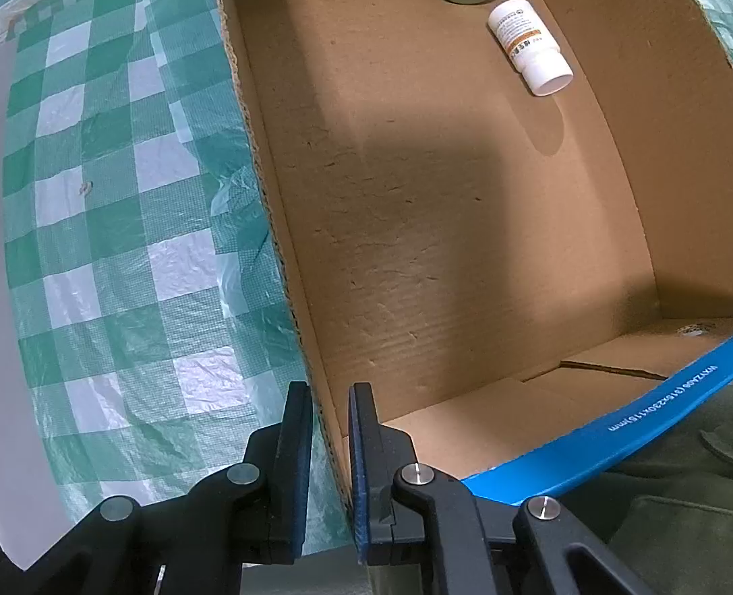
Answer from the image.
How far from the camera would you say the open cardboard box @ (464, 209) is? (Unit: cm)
Approximately 20.9cm.
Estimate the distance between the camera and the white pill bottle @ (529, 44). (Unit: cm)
It's about 19.0cm away.
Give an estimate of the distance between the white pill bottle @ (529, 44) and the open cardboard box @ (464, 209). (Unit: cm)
Looks like 10.8cm.
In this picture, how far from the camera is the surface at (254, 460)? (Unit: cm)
It's roughly 8.5cm from the lens.
